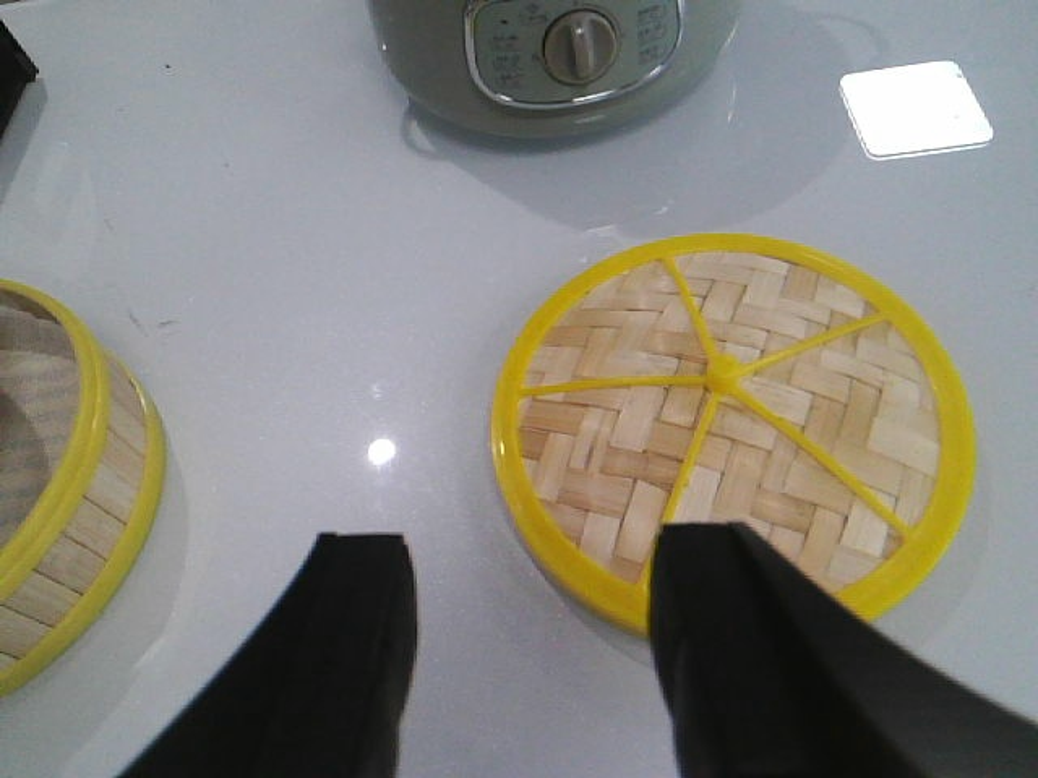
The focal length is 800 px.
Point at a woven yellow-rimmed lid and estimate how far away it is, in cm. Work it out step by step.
Location: (729, 406)
Opposite edges: (492, 446), (971, 415)
Size in the image = √((971 − 492)² + (446 − 415)²) = 480 px
Real size ≈ 21.8 cm
Depth = focal length × real size / size in the image = 800 × 21.8 / 480 = 36.3 cm
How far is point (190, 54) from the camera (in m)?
0.64
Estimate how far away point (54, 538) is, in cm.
35.0
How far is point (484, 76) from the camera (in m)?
0.46
